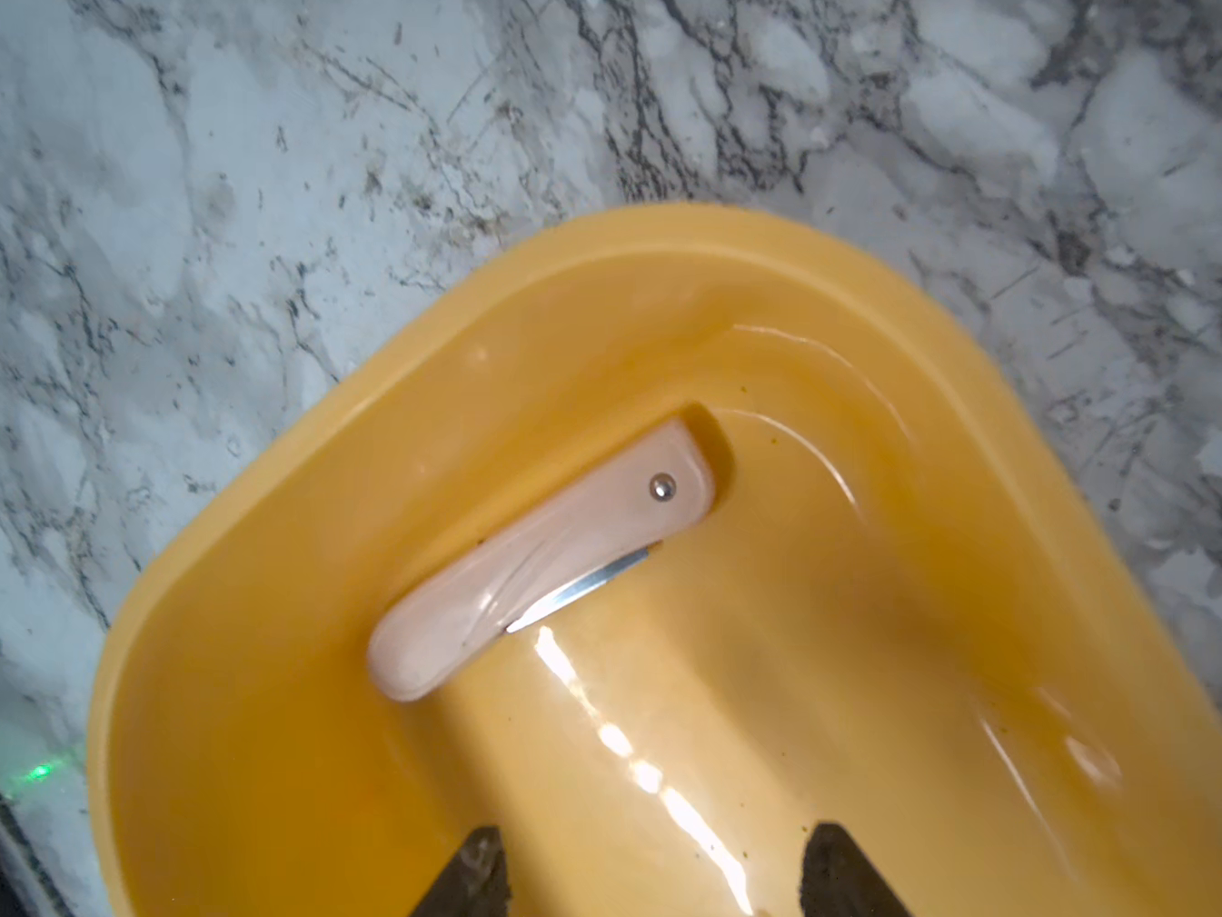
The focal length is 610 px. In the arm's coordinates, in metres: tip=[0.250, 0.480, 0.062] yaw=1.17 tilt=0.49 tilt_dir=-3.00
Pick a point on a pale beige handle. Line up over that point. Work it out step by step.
Pale beige handle: at (608, 517)
Where the gripper would land: (697, 742)
Offset right in the picture ≈ -0.020 m
Offset up in the picture ≈ 0.048 m
Picture right, in the arm's axes = (cos(yaw), sin(yaw)) = (cos(1.17), sin(1.17)) = (0.390, 0.921)
Picture up, in the arm's axes = (-sin(yaw), cos(yaw)) = (-0.921, 0.390)
Move = offset right × picture right + offset up × picture up = -0.020 × (0.390, 0.921) + 0.048 × (-0.921, 0.390) = (-0.052, 0.000) m
Goal = tip + move = (0.250, 0.480) + (-0.052, 0.000) = (0.198, 0.480) m
Length of the move = √((-0.052)² + 0.000²) = 0.052 m
Lined up before the move (within 0.02 m)? 0.052 ≥ 0.02, so no
